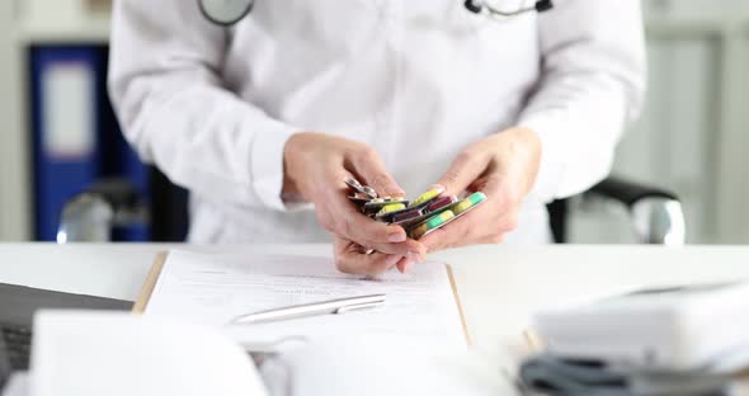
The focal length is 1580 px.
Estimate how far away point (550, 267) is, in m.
1.258
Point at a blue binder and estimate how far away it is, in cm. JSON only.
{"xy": [76, 135], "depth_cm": 250.5}
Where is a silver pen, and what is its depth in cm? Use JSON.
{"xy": [311, 310], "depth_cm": 107.2}
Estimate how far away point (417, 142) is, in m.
1.438
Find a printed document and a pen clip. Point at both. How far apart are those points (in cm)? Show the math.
Printed document: at (300, 286), depth ≈ 115.2 cm
Pen clip: at (358, 307), depth ≈ 109.4 cm
Offset across the image ≈ 4.5 cm
Depth offset = 115.2 - 109.4 = 5.8 cm
Total distance = √(offset across the image² + depth offset²) = √(4.5² + 5.8²) = 7.3 cm
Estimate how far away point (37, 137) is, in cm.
253.4
